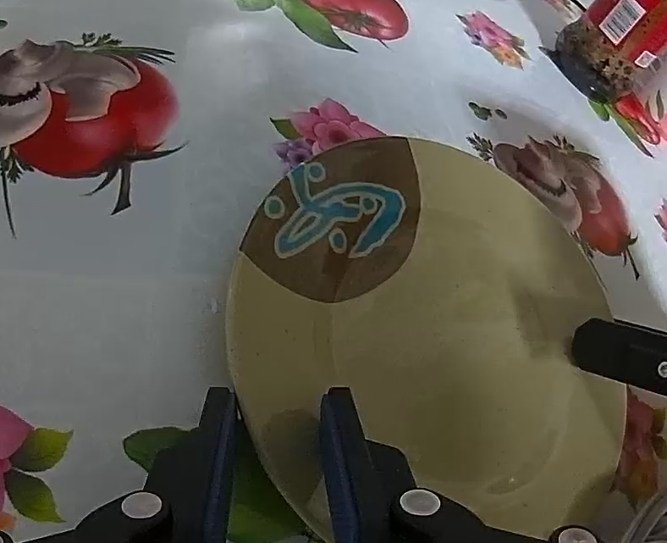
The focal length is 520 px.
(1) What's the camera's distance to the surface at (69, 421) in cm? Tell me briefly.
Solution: Around 11.8 centimetres.
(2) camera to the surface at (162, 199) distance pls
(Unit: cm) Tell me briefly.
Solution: Around 15.9 centimetres.
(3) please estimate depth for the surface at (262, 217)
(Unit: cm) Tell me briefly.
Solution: The camera is 14.8 centimetres from the surface at (262, 217).
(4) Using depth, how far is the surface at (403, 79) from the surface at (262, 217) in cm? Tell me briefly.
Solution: That's roughly 13.0 centimetres.
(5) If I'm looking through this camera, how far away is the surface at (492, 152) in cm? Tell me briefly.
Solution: The depth is 23.6 centimetres.
